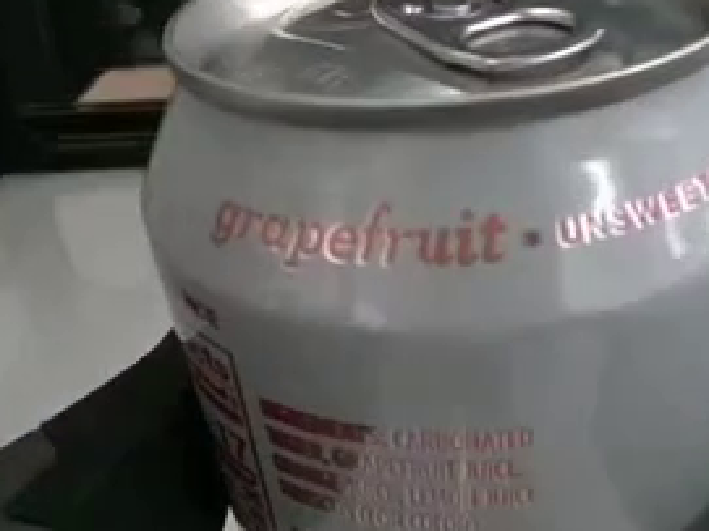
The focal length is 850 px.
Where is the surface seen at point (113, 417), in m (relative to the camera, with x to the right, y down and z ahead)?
(-0.022, 0.014, 0.080)

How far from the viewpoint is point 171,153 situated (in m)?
0.079

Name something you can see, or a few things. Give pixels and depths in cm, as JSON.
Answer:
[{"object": "grapefruit can", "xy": [472, 270], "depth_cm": 6.7}]

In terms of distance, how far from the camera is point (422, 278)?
6.7cm

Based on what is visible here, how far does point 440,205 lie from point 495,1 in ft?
0.099

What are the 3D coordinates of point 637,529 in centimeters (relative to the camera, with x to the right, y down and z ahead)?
(2.7, 2.5, 8.0)

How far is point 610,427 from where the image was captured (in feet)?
0.238

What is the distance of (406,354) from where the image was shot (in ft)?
0.223

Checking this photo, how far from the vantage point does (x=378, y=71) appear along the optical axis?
7.7cm

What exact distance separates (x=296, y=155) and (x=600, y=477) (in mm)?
39

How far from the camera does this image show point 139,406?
3.23 inches

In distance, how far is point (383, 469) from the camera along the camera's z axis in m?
0.075

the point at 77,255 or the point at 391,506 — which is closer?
the point at 391,506

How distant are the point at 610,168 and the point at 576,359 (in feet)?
0.051

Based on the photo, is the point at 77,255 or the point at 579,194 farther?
the point at 77,255

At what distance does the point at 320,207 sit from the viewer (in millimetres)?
69
